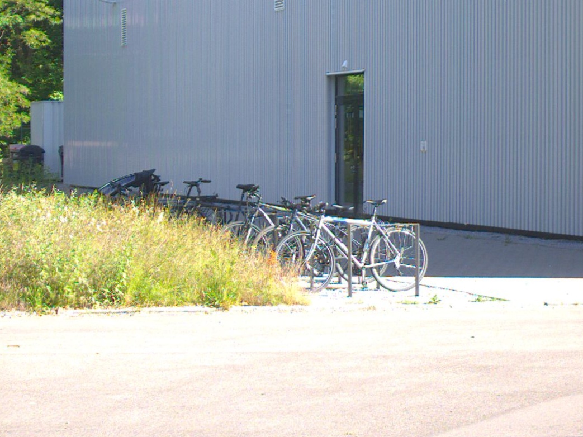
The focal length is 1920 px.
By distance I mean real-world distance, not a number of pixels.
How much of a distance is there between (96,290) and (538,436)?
859 cm

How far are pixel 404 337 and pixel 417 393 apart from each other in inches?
134

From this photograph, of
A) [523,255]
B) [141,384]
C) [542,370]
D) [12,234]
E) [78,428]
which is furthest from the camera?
[523,255]

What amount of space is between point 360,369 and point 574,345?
238cm

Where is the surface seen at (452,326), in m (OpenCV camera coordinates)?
(1.36, 0.90, 16.18)

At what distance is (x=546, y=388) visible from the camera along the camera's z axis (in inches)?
459

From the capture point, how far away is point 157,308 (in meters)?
17.7

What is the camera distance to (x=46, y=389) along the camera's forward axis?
11.5m

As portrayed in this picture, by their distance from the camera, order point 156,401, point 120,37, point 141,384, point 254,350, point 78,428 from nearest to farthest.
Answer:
point 78,428
point 156,401
point 141,384
point 254,350
point 120,37

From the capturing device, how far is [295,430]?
983 centimetres

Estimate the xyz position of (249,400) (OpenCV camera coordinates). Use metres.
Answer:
(-0.24, 1.03, 10.97)

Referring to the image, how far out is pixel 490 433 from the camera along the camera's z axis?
32.4 ft

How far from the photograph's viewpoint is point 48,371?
40.1ft

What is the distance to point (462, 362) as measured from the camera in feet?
42.3

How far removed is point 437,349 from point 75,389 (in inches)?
130

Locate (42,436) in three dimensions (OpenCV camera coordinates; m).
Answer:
(-1.26, 1.09, 9.71)

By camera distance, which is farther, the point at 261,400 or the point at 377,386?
the point at 377,386

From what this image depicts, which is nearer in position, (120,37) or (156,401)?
(156,401)

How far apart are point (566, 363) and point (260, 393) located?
2.64m

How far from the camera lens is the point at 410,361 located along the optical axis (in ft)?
42.4

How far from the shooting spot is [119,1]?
62.1 meters

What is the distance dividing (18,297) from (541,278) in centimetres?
720

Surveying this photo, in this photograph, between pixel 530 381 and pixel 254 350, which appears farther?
pixel 254 350
